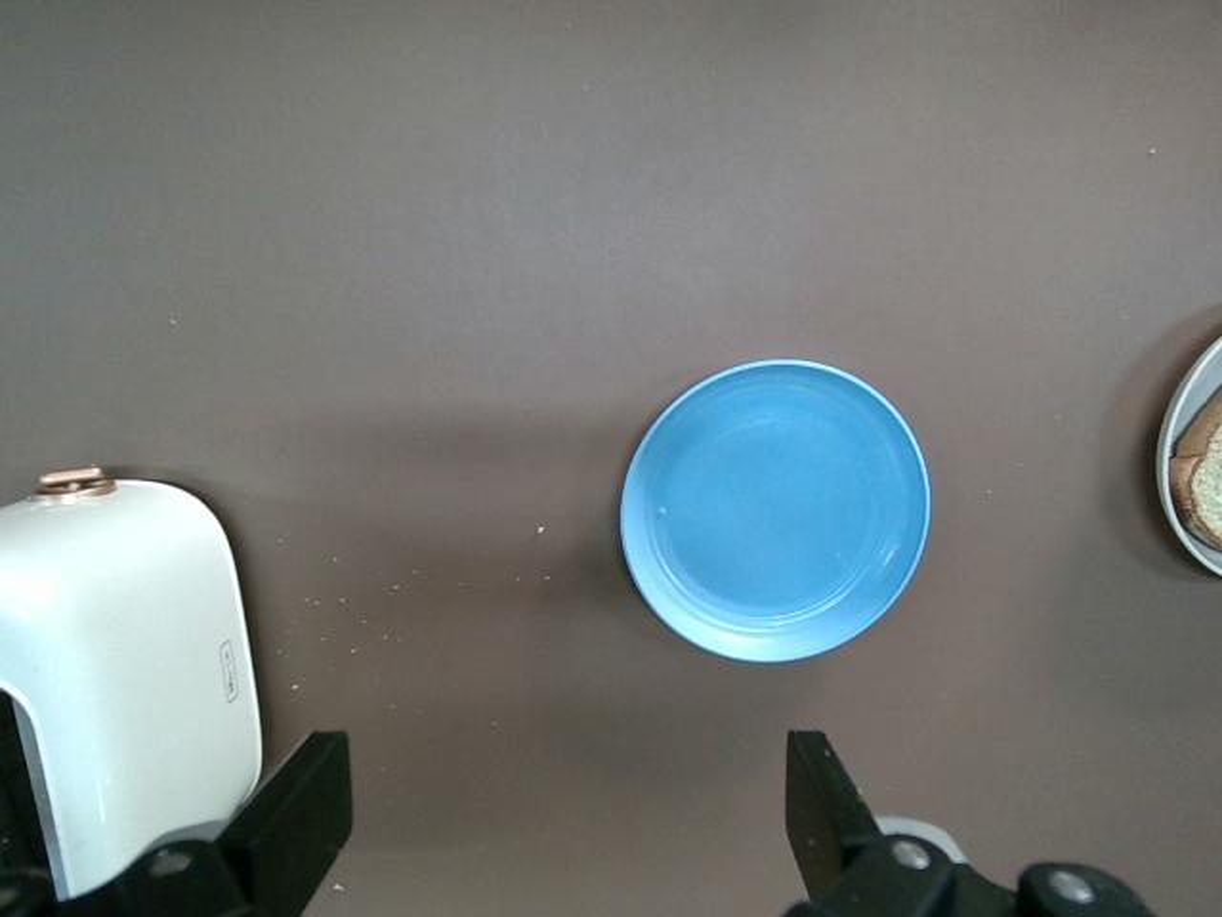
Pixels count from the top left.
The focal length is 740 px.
Along the camera's viewing axis, the plate at pixel (774, 511) is 48.8 centimetres out.
The breadth of the plate at pixel (774, 511) is about 19.7 centimetres.
